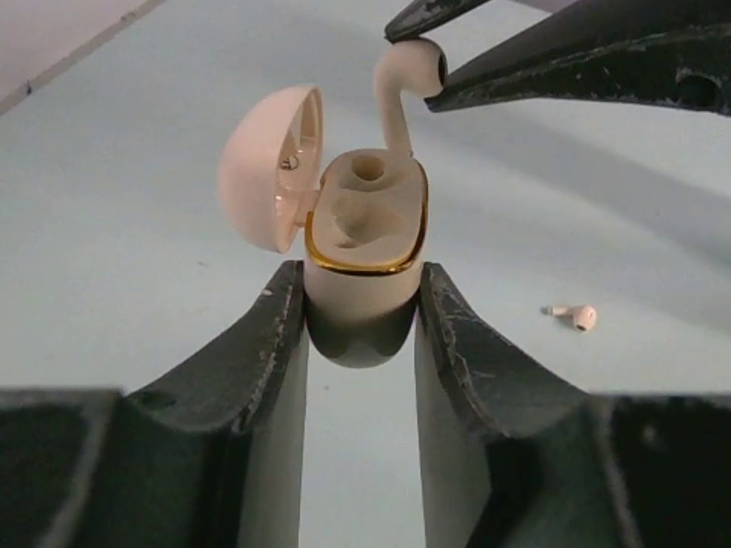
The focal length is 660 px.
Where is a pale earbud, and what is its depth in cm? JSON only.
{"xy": [413, 64], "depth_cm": 15.8}
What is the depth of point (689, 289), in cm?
48.9
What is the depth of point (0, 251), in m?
0.456
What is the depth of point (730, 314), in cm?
47.6
